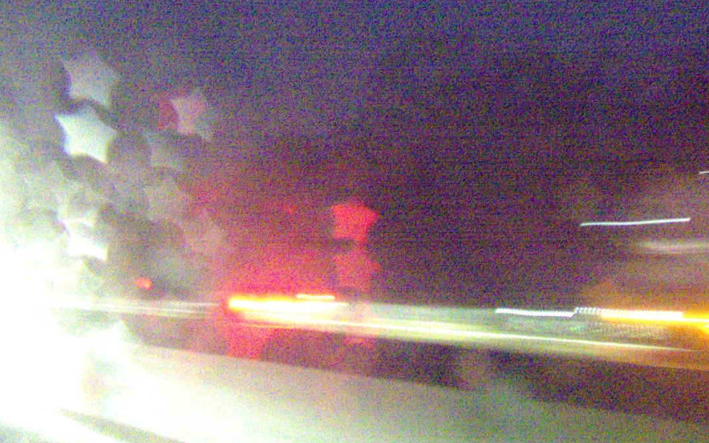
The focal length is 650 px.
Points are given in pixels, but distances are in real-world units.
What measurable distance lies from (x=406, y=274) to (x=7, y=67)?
43.4 metres

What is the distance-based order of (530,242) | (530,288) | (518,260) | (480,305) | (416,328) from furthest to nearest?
(530,242)
(518,260)
(530,288)
(480,305)
(416,328)

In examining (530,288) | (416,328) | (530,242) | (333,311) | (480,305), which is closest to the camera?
(333,311)

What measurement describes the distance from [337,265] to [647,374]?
40.9m

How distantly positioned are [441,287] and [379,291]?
4830mm

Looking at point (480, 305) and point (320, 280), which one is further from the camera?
point (320, 280)

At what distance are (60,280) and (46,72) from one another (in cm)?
8703

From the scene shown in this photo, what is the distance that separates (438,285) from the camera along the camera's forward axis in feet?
135

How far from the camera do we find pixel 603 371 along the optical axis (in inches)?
439

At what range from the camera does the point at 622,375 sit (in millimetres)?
10835

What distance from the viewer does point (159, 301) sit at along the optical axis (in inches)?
2214

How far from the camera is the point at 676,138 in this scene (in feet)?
195

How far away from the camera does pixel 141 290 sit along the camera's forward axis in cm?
6501

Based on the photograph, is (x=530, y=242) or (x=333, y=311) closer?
(x=333, y=311)

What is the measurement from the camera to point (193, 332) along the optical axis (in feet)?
27.8

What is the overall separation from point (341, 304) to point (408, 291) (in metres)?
26.0

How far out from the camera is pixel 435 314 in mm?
35741

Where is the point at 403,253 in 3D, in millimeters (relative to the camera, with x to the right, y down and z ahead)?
(4472, 2842, 57796)

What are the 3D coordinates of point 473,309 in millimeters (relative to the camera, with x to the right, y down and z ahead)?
(6884, 4936, 37007)

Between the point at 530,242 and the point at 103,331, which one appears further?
the point at 530,242

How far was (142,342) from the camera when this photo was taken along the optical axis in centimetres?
924

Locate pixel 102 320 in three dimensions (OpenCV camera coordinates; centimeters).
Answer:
(-390, 151, 1030)

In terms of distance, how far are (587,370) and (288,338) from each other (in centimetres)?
868
